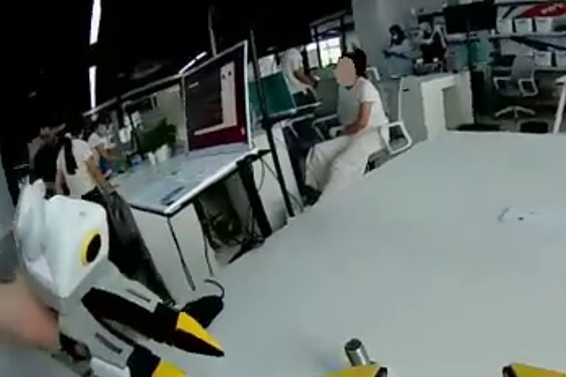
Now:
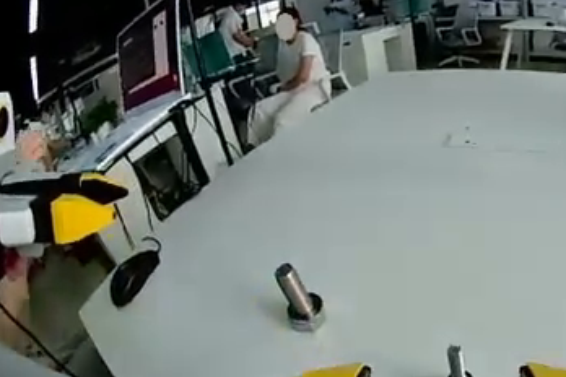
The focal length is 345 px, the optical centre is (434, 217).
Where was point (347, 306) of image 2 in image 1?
[400, 373]
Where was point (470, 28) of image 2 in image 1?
[527, 78]
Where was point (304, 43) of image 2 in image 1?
[364, 89]
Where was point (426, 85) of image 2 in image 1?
[481, 151]
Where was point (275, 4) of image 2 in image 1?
[336, 41]
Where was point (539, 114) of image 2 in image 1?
out of view
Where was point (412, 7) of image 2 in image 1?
[470, 55]
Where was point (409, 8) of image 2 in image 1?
[467, 57]
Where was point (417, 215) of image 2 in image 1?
[468, 292]
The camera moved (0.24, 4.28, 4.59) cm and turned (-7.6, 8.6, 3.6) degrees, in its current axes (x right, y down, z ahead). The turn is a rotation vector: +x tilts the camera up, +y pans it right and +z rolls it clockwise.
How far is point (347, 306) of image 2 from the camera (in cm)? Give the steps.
In image 1: (400, 373)
Lens distortion: too large to triangulate
Depth ≈ 31.5 cm
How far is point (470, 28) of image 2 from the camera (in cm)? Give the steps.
In image 1: (527, 78)
Lens distortion: too large to triangulate
Depth ≈ 452.1 cm
